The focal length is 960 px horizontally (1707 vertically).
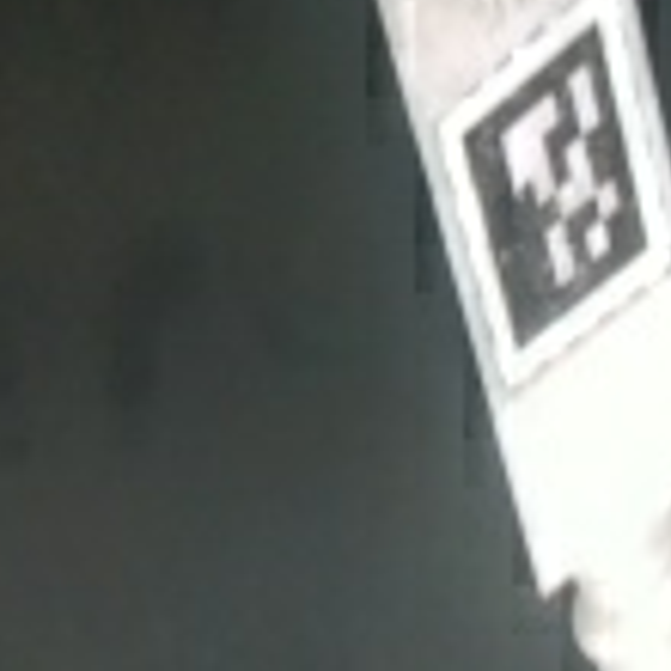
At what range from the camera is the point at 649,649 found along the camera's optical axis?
0.161 meters

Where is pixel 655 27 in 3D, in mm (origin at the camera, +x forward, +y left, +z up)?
(164, -54, 29)

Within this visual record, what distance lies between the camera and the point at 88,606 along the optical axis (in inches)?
7.00

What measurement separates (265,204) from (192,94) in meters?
0.016

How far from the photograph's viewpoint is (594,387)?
0.151 m

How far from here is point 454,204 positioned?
5.84 inches

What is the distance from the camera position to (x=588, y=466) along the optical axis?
6.05 inches

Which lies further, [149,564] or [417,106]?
[149,564]

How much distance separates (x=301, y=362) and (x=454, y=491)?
31mm

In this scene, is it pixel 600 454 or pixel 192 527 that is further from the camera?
pixel 192 527

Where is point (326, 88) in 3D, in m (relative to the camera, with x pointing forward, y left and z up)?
(0.164, 0.002, 0.024)

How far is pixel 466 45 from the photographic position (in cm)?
14.5

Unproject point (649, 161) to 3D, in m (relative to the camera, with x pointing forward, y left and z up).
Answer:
(0.146, -0.047, 0.015)

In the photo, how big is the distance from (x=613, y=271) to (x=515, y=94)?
0.022 metres

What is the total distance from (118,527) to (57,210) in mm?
34

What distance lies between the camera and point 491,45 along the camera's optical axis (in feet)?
0.474

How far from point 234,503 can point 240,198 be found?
0.104 ft

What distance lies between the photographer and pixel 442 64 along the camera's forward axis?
0.145 meters

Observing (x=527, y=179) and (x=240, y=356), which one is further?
(x=240, y=356)

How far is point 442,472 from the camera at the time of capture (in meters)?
0.174

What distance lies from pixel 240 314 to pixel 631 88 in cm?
6.8
